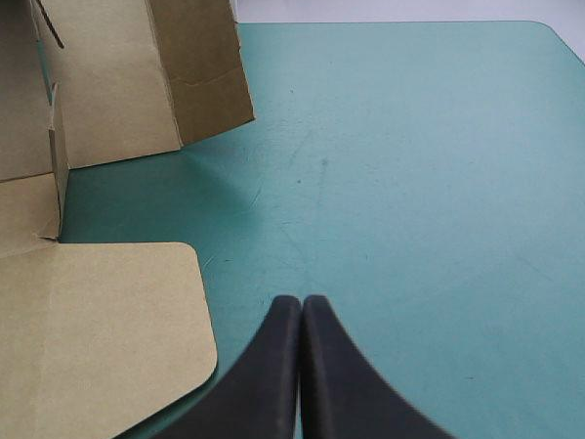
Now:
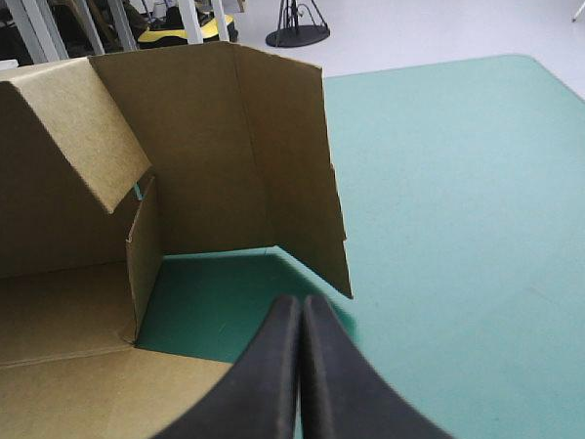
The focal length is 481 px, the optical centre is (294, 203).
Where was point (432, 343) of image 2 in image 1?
[415, 299]
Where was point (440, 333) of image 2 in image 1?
[425, 291]
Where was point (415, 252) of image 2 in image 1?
[408, 209]
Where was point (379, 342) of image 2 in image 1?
[362, 292]
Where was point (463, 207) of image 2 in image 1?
[462, 171]
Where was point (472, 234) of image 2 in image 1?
[468, 198]
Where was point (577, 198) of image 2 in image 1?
[577, 176]
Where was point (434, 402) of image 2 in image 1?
[411, 355]
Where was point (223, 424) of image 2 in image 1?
on the gripper
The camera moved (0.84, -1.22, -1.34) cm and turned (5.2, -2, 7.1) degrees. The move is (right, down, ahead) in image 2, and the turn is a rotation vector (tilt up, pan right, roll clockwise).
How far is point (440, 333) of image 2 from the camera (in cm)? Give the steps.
Match in image 1: (425, 291)
Lens distortion: small
With the camera's turn undone = (425, 291) rotated by (-5.2, 2, -7.1) degrees = (459, 319)
Parallax in x = 459 − 440 = 19 px
Pixels from centre = 459 − 294 = 165 px
Depth = (focal length × move right − pixels from centre × move ahead) ÷ parallax = (481 × 0.84 − 165 × (-1.34)) ÷ 19 = (404.04 − (-221.1)) ÷ 19 = 625.14 ÷ 19 = 32.9 cm
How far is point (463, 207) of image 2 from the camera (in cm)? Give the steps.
Match in image 1: (462, 171)
Lens distortion: small
With the camera's turn undone = (462, 171) rotated by (-5.2, 2, -7.1) degrees = (478, 193)
Parallax in x = 478 − 463 = 15 px
Pixels from centre = 478 − 294 = 184 px
Depth = (focal length × move right − pixels from centre × move ahead) ÷ parallax = (481 × 0.84 − 184 × (-1.34)) ÷ 15 = (404.04 − (-246.56)) ÷ 15 = 650.6 ÷ 15 = 43.4 cm
